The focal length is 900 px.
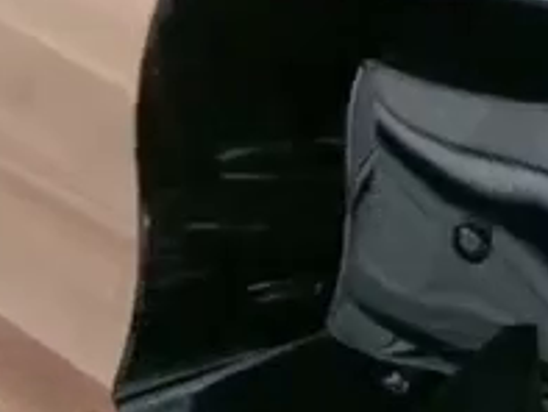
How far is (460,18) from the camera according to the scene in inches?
4.44

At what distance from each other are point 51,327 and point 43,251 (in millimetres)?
36

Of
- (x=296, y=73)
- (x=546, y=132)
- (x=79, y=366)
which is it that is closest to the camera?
(x=546, y=132)

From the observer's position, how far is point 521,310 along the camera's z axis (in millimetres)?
118

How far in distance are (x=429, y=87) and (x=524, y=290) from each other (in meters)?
0.030

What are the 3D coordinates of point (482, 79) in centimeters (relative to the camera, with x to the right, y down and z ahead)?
(2.7, -1.6, 11.4)

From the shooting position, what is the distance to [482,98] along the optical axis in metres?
0.115

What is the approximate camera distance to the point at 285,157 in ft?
0.461

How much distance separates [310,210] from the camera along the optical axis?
0.142 meters

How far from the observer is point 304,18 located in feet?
0.424

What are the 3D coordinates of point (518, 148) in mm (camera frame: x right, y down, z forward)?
(31, -7, 113)

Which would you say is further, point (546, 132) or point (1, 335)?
point (1, 335)

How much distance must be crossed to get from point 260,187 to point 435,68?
3.8 centimetres

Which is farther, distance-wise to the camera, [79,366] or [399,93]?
[79,366]

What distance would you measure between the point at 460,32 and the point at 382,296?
0.143ft

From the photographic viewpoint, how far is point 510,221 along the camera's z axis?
116 millimetres

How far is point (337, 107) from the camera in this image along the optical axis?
0.132 m

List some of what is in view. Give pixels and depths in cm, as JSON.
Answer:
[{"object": "wavy-edged glossy black mini plate", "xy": [376, 260], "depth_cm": 13.6}]
